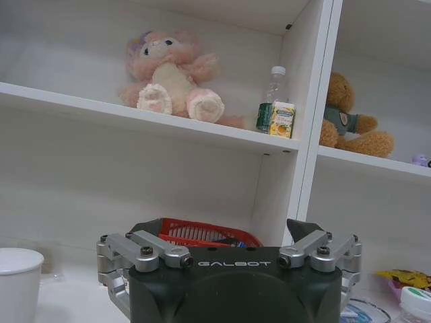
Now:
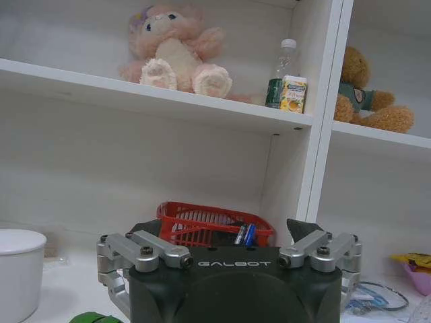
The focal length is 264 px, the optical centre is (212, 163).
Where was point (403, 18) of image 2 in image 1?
[383, 49]
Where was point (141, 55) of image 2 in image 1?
[138, 78]
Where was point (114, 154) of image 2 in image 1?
[110, 171]
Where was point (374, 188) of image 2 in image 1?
[359, 206]
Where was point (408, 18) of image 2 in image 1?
[388, 49]
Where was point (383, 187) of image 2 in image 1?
[368, 205]
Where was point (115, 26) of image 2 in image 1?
[114, 48]
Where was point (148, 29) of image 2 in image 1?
[146, 54]
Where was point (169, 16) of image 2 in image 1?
[166, 42]
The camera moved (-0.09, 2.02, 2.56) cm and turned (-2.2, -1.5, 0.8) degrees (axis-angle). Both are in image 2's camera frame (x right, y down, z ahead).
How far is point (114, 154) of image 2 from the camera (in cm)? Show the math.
Same point in image 1: (110, 171)
Lens distortion: small
With the camera's turn undone = (110, 171) rotated by (2.2, 1.5, -0.8) degrees = (118, 162)
Parallax in y = 162 - 154 = 8 px, too small to triangulate
Estimated depth ≈ 67.7 cm
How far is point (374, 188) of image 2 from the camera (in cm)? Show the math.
Same point in image 1: (359, 206)
Lens distortion: small
With the camera's turn undone = (359, 206) rotated by (2.2, 1.5, -0.8) degrees = (368, 194)
Parallax in x = 368 - 374 = -6 px, too small to triangulate
Estimated depth ≈ 73.3 cm
